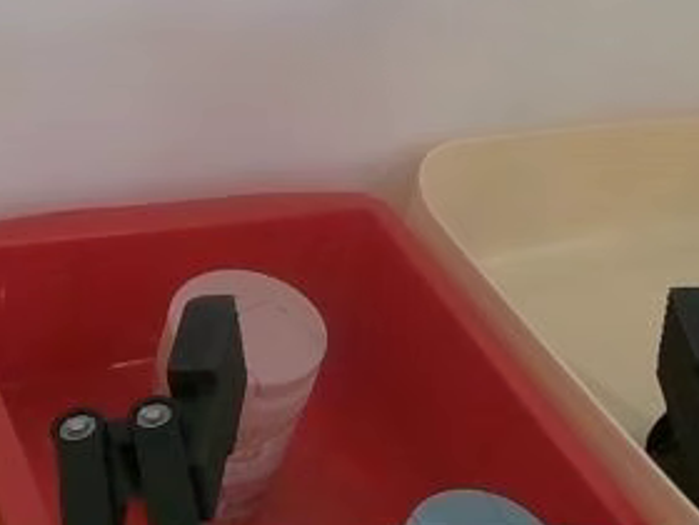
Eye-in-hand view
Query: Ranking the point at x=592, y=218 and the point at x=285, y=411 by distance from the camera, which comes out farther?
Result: the point at x=592, y=218
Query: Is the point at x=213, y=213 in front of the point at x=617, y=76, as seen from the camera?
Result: yep
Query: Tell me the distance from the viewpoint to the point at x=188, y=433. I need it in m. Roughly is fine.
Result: 0.15 metres
